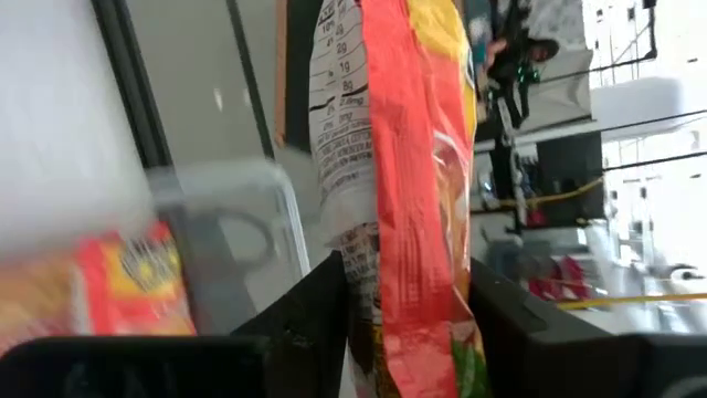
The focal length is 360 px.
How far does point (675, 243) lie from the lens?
123.86 inches

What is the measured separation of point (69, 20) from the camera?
0.933ft

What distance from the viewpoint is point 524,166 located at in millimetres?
2435

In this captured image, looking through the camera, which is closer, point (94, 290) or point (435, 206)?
point (435, 206)

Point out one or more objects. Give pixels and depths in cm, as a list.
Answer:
- orange-red packet (420, 199): 7.3 cm

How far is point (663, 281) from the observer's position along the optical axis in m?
3.247

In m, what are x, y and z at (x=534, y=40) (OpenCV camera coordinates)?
(1.235, -1.111, 2.450)

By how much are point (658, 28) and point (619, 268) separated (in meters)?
2.097

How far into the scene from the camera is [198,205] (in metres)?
0.353

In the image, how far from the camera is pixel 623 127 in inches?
119.64

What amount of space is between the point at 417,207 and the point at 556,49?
295.3 centimetres

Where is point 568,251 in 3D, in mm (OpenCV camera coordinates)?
(2178, 512, 3631)

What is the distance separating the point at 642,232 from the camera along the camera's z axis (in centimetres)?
324.2

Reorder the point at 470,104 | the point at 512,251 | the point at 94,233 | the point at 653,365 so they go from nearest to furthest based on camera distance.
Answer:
the point at 653,365
the point at 470,104
the point at 94,233
the point at 512,251

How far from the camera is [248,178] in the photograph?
0.245 m

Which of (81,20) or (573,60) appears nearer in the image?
(81,20)

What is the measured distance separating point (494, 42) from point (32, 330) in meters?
2.689

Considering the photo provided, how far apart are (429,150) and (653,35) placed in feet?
12.004
